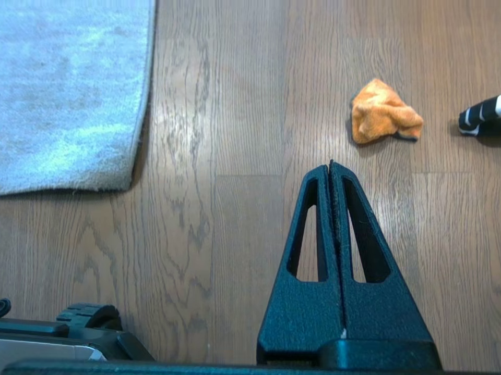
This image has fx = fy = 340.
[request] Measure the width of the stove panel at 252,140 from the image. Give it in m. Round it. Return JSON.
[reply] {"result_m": null}
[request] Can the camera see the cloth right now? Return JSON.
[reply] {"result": true}
